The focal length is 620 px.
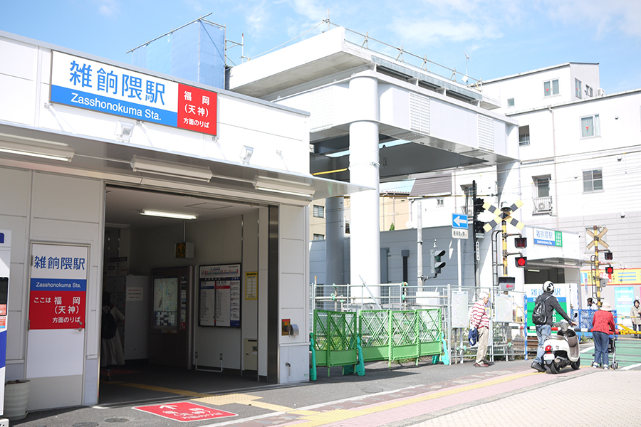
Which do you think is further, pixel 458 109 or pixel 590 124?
pixel 590 124

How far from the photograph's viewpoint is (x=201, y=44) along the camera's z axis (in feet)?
86.8

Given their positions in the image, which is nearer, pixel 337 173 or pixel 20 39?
pixel 20 39

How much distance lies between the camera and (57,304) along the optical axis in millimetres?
9227

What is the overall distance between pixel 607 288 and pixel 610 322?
2165cm

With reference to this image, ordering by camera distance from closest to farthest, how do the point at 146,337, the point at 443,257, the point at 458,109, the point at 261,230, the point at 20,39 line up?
the point at 20,39 → the point at 261,230 → the point at 146,337 → the point at 458,109 → the point at 443,257

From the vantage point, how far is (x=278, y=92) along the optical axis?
26.9m

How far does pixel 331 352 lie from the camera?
1314 cm

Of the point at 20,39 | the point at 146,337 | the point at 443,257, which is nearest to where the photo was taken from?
the point at 20,39

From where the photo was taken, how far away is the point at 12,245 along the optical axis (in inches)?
351

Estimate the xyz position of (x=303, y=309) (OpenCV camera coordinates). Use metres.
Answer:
(-0.35, 1.94, 12.50)

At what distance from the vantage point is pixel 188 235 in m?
15.6

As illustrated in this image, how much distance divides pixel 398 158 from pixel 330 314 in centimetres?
1851

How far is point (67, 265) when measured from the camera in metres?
9.41

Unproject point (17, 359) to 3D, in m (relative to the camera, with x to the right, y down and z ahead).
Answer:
(-4.26, 2.06, 8.73)

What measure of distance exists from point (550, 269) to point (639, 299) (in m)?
5.80

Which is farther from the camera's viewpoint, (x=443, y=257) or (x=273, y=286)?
(x=443, y=257)

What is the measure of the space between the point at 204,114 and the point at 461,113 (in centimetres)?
1610

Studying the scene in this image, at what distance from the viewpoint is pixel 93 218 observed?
9797 mm

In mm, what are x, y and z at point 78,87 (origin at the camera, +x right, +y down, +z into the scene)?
(-3668, -1907, 9430)

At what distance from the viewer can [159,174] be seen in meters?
9.98

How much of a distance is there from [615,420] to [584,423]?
0.47m

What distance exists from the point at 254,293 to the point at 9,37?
6.72 m
